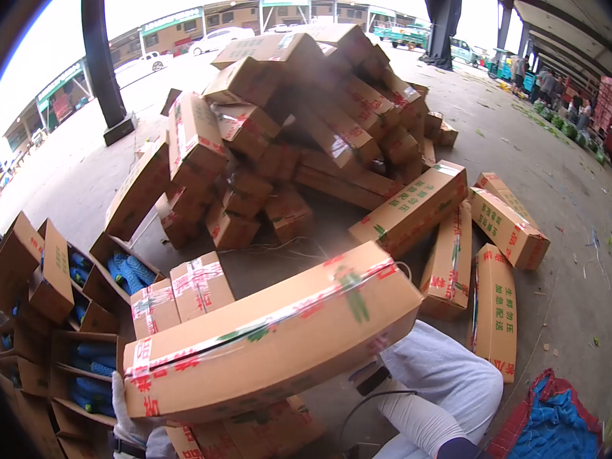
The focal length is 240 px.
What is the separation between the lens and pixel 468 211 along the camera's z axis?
0.823m

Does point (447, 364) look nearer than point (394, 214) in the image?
Yes

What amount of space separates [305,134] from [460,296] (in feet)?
2.890

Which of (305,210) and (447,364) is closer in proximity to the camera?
(447,364)

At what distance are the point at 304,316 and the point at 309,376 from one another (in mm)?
90

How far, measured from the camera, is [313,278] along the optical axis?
0.366 meters

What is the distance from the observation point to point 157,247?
943 mm

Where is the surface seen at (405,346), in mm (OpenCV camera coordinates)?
(253, 302, 511)

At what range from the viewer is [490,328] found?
50.6cm

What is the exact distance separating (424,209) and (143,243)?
124.0cm

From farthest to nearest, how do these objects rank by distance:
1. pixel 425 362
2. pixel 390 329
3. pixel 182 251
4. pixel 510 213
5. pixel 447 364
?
pixel 182 251 → pixel 510 213 → pixel 425 362 → pixel 447 364 → pixel 390 329

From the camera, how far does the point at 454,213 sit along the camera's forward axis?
32.05 inches

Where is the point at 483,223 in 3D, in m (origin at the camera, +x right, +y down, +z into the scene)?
(0.760, -0.029, 0.801)

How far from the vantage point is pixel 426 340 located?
0.494m

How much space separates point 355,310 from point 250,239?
2.161 feet

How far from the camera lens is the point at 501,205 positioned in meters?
0.716

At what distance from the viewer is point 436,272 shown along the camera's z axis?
67.7 centimetres

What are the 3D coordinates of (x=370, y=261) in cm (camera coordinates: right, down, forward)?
(10.3, 5.1, 36.3)

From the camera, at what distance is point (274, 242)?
0.912 metres

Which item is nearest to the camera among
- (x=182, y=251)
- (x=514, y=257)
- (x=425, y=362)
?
(x=425, y=362)

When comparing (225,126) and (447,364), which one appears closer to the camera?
(447,364)

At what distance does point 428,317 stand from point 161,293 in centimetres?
82.6

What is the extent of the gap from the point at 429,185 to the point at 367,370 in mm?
684
